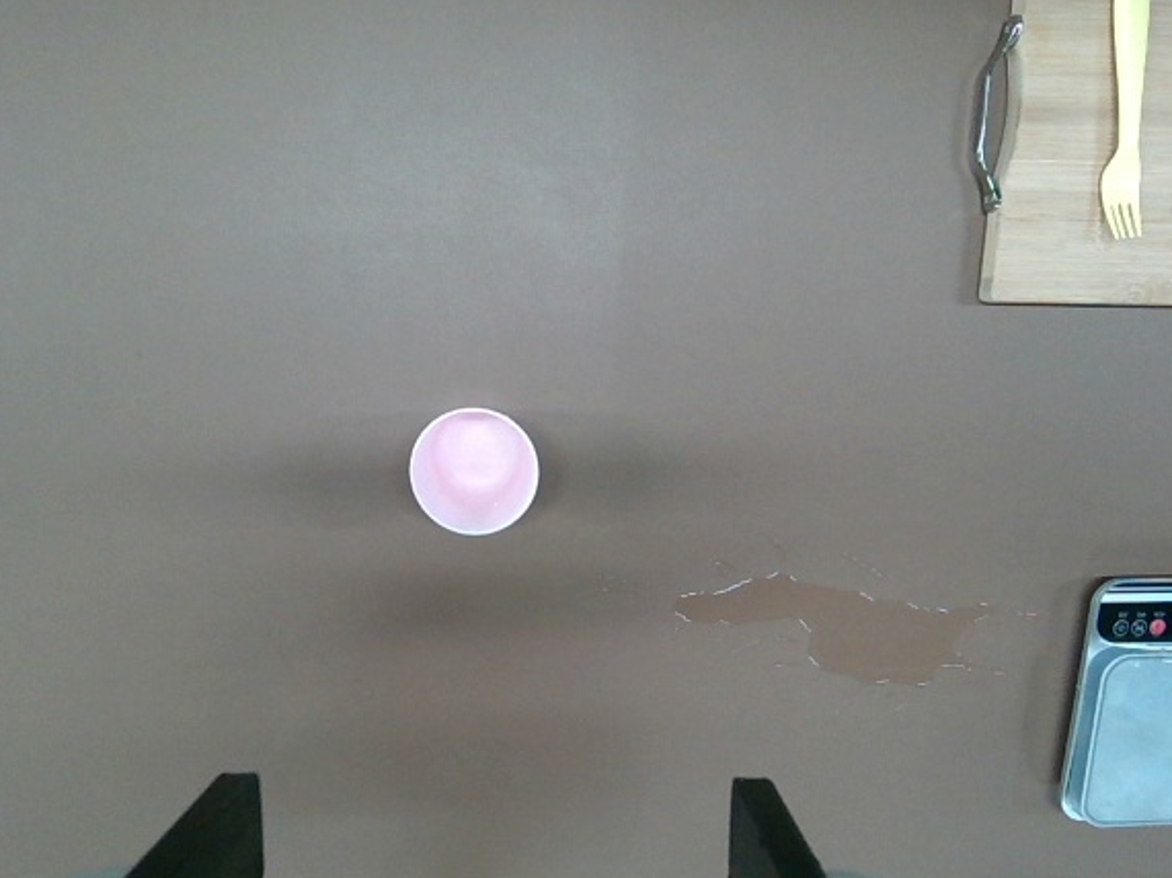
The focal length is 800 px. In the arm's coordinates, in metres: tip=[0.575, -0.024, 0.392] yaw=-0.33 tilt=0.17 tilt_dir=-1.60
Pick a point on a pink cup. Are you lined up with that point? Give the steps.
Pink cup: at (473, 470)
Where the gripper would land: (503, 443)
Offset right in the picture ≈ -0.022 m
Offset up in the picture ≈ -0.019 m
Picture right, in the arm's axes = (cos(yaw), sin(yaw)) = (cos(-0.33), sin(-0.33)) = (0.946, -0.324)
Picture up, in the arm's axes = (-sin(yaw), cos(yaw)) = (0.324, 0.946)
Move = offset right × picture right + offset up × picture up = -0.022 × (0.946, -0.324) + (-0.019) × (0.324, 0.946) = (-0.027, -0.011) m
Target = tip + move = (0.575, -0.024) + (-0.027, -0.011) = (0.548, -0.035) m
Length of the move = √((-0.027)² + (-0.011)²) = 0.029 m
Lined up (within 0.02 m)? 0.029 ≥ 0.02, so no
